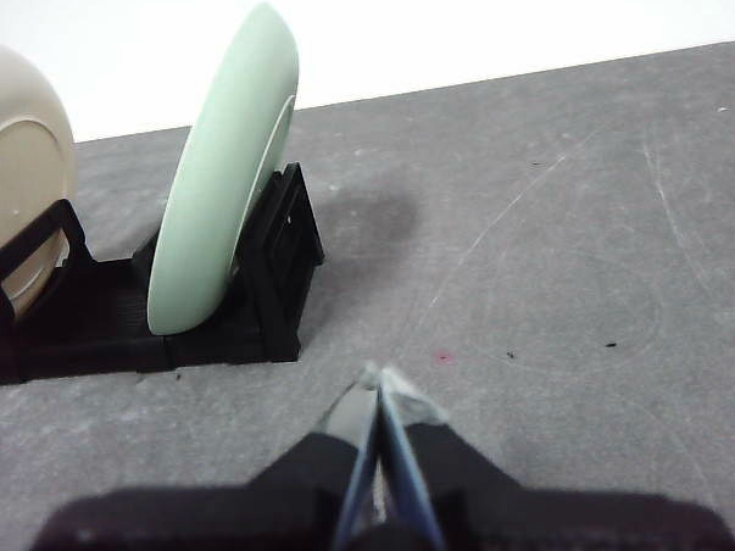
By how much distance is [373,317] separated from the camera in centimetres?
34.9

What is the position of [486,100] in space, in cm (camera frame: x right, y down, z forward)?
(14.3, -21.0, 65.6)

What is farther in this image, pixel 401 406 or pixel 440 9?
pixel 440 9

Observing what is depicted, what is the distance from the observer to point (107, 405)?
326 mm

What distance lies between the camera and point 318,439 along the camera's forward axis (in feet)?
0.31

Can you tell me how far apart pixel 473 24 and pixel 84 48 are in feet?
1.67

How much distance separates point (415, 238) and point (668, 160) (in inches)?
8.84

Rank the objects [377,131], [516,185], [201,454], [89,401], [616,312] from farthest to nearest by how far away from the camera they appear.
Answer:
[377,131]
[516,185]
[89,401]
[616,312]
[201,454]

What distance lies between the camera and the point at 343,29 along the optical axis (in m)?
0.70

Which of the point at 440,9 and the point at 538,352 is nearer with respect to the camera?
the point at 538,352

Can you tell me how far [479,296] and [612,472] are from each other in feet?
0.46

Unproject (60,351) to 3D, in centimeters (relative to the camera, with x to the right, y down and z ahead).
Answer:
(-18.9, 4.7, 34.5)

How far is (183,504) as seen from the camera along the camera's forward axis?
5.6 centimetres

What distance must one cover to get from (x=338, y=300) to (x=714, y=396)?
8.67 inches

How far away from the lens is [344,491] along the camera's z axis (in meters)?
0.08

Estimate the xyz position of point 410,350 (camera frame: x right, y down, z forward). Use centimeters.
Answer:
(2.5, 4.4, 31.7)

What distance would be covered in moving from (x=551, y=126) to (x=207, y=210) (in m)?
0.42

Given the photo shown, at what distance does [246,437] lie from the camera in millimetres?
286

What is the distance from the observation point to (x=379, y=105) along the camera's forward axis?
0.72 meters

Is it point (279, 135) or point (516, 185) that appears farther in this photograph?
point (516, 185)

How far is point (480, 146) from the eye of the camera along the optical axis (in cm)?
54.6

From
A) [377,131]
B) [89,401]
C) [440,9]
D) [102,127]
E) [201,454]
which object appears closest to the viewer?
[201,454]

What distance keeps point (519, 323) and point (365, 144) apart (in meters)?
0.35
